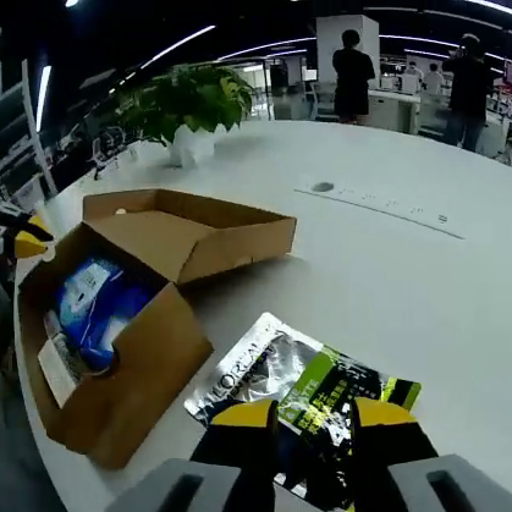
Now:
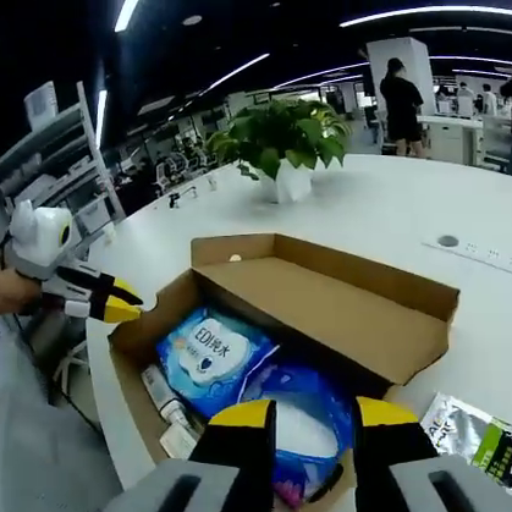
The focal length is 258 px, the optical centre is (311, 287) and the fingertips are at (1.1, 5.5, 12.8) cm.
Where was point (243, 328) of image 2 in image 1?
[110, 265]
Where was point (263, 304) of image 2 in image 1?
[121, 242]
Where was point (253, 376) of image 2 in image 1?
[102, 297]
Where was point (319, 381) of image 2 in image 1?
[138, 295]
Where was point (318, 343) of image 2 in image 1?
[143, 264]
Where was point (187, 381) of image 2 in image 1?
[69, 315]
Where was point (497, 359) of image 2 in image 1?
[342, 289]
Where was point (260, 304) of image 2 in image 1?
[119, 242]
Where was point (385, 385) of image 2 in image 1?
[164, 285]
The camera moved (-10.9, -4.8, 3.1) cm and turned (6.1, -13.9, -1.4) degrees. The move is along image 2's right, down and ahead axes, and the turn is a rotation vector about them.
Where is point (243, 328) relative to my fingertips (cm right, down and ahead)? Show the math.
In image 1: (110, 265)
Lens distortion: too large to triangulate
Depth ≈ 27.0 cm
Right of the camera ≈ -7.3 cm
Down from the camera ≈ 4.4 cm
Offset = (right, down, depth) - fingertips = (-7.3, 4.4, 27.0) - (1.1, 5.5, 12.8) = (-8.4, -1.1, 14.2) cm
Would closing now pinch that exact spot? no
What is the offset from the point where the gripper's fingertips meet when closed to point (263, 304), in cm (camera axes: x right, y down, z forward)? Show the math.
In image 1: (121, 242)
Lens distortion: too large to triangulate
Depth ≈ 23.8 cm
Right of the camera = (x - centre x) × depth / focal length = (263 - 311) × 23.8 / 258 = -4.4 cm
Down from the camera = (y - centre y) × depth / focal length = (304 - 287) × 23.8 / 258 = 1.6 cm
Offset = (right, down, depth) - fingertips = (-4.4, 1.6, 23.8) - (1.1, 5.5, 12.8) = (-5.5, -3.9, 11.0) cm
Would closing now pinch that exact spot? no
